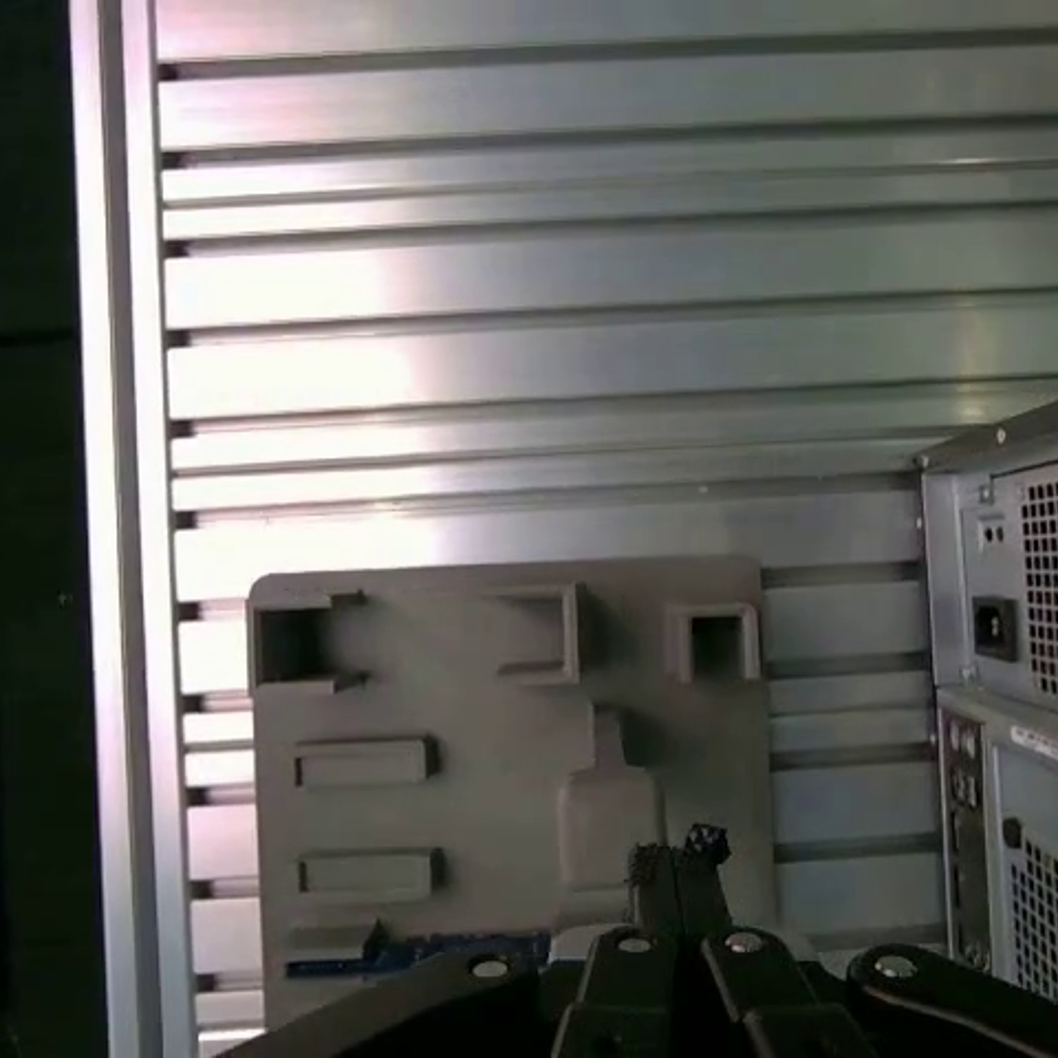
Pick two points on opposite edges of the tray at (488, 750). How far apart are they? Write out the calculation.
Actual size: about 21.6 cm
Opposite edges: (257, 801), (768, 774)
Size in pixels = sqrt((768 - 257)^2 + (801 - 774)^2) = 512 px
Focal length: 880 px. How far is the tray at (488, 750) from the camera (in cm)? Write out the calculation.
Depth = focal length * actual size / size in pixels = 880 * 21.6 / 512 = 37.1 cm
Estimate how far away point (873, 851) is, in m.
0.380
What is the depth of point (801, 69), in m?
0.387
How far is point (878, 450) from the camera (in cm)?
38.3
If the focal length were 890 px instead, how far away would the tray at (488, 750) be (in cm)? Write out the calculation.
Depth = focal length * actual size / size in pixels = 890 * 21.6 / 512 = 37.5 cm
